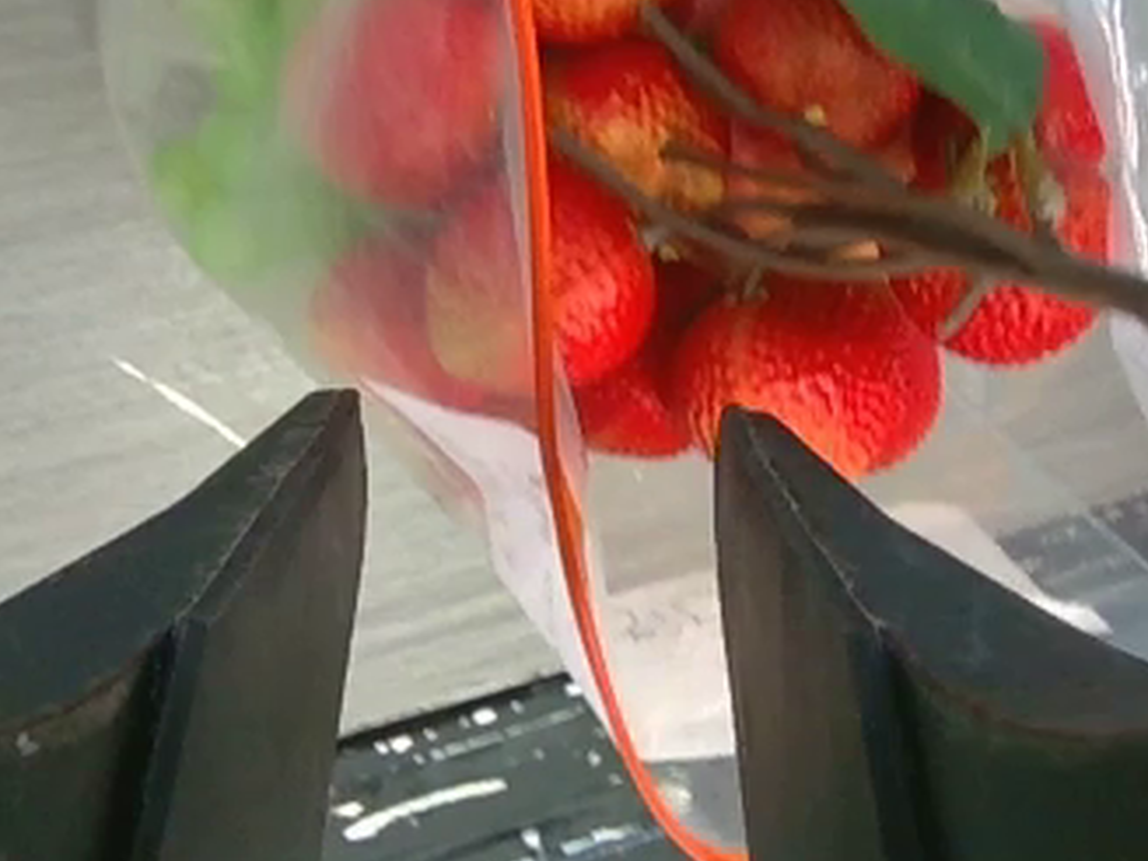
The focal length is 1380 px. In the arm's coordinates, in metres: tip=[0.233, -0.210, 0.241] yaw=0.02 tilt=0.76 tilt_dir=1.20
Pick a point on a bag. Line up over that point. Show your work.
Bag: pixel (603, 92)
Where the gripper would land: (243, 178)
Error right in the picture ≈ 0.037 m
Error up in the picture ≈ 0.031 m
Picture right, in the arm's axes = (cos(yaw), sin(yaw)) = (cos(0.02), sin(0.02)) = (1.000, 0.020)
Picture up, in the arm's axes = (-sin(yaw), cos(yaw)) = (-0.020, 1.000)
Move = error right * picture right + error up * picture up = 0.037 * (1.000, 0.020) + 0.031 * (-0.020, 1.000) = (0.036, 0.032) m
New position = tip + move = (0.233, -0.210) + (0.036, 0.032) = (0.269, -0.178) m
Length of the move = sqrt(0.036^2 + 0.032^2) = 0.048 m
Lined up already (within 0.02 m)? 0.048 >= 0.02, so no
